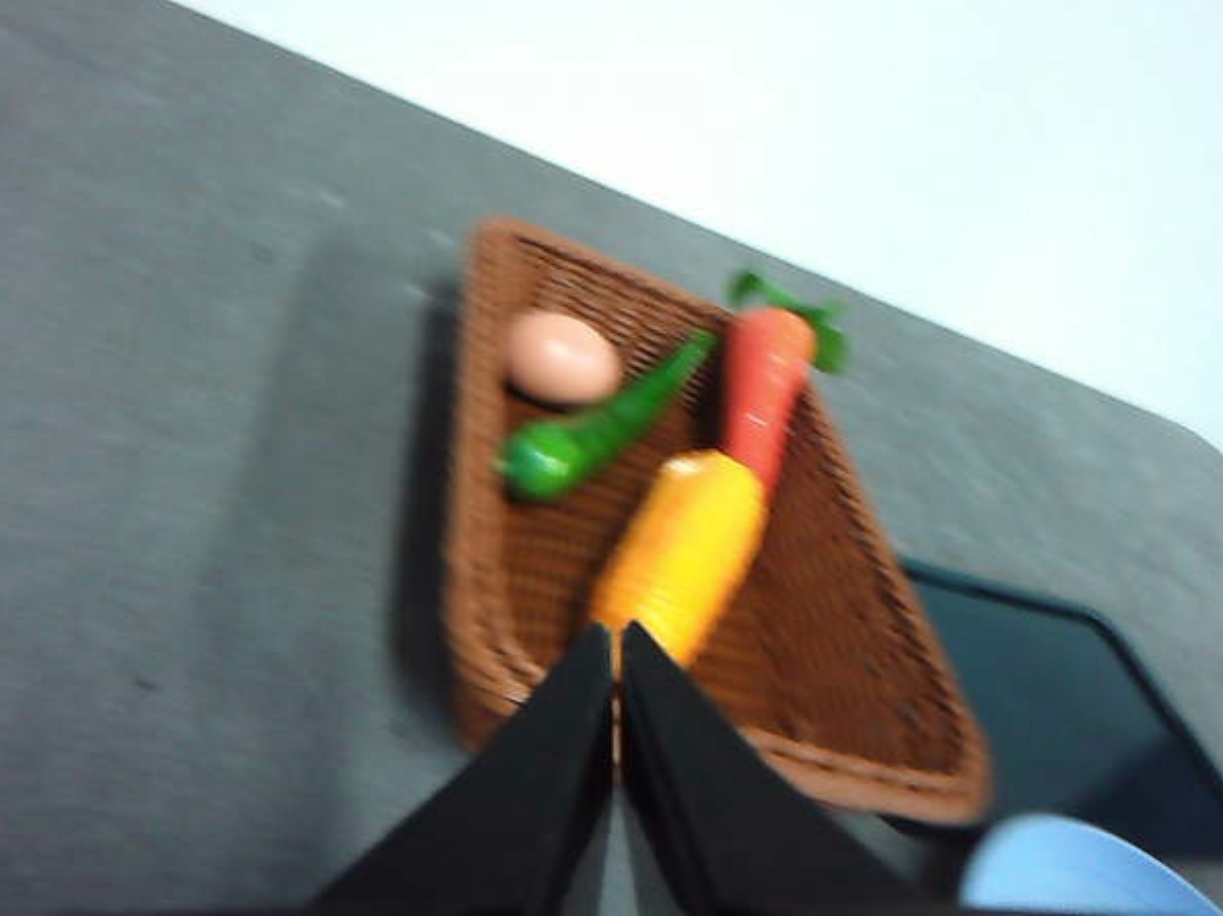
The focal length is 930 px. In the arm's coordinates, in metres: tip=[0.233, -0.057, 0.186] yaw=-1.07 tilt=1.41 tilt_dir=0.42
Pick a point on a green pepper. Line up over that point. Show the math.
Green pepper: pixel (591, 433)
Going straight down, the gripper lands: below the image
Error right in the image ~ 0.042 m
Error up in the image ~ 0.251 m
Image right, in the arm's axes = (cos(yaw), sin(yaw)) = (cos(-1.07), sin(-1.07)) = (0.480, -0.877)
Image up, in the arm's axes = (-sin(yaw), cos(yaw)) = (0.877, 0.480)
Move = error right * image right + error up * image up = 0.042 * (0.480, -0.877) + 0.251 * (0.877, 0.480) = (0.240, 0.084) m
Goal = tip + move = (0.233, -0.057) + (0.240, 0.084) = (0.473, 0.027) m
Distance to move = sqrt(0.240**2 + 0.084**2) = 0.254 m
Lined up before the move (within 0.02 m)? 0.254 >= 0.02, so no
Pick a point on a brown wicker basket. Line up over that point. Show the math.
Brown wicker basket: pixel (869, 657)
Going straight down, the gripper lands: below the image
Error right in the image ~ 0.166 m
Error up in the image ~ 0.178 m
Image right, in the arm's axes = (cos(yaw), sin(yaw)) = (cos(-1.07), sin(-1.07)) = (0.480, -0.877)
Image up, in the arm's axes = (-sin(yaw), cos(yaw)) = (0.877, 0.480)
Move = error right * image right + error up * image up = 0.166 * (0.480, -0.877) + 0.178 * (0.877, 0.480) = (0.236, -0.060) m
Goal = tip + move = (0.233, -0.057) + (0.236, -0.060) = (0.469, -0.117) m
Distance to move = sqrt(0.236**2 + (-0.060)**2) = 0.244 m
Lined up before the move (within 0.02 m)? 0.244 >= 0.02, so no
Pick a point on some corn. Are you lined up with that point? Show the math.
Corn: pixel (684, 556)
Going straight down, the gripper lands: below the image
Error right in the image ~ 0.076 m
Error up in the image ~ 0.176 m
Image right, in the arm's axes = (cos(yaw), sin(yaw)) = (cos(-1.07), sin(-1.07)) = (0.480, -0.877)
Image up, in the arm's axes = (-sin(yaw), cos(yaw)) = (0.877, 0.480)
Move = error right * image right + error up * image up = 0.076 * (0.480, -0.877) + 0.176 * (0.877, 0.480) = (0.191, 0.018) m
Goal = tip + move = (0.233, -0.057) + (0.191, 0.018) = (0.424, -0.039) m
Distance to move = sqrt(0.191**2 + 0.018**2) = 0.192 m
Lined up (within 0.02 m)? 0.192 >= 0.02, so no
